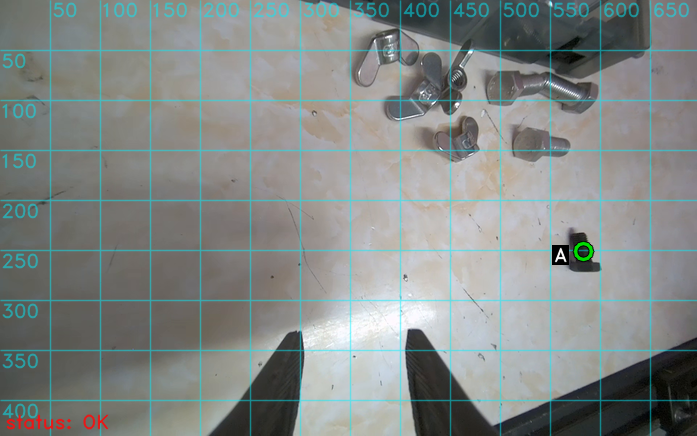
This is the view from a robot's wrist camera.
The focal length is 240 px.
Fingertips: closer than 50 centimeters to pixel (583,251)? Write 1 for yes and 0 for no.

1

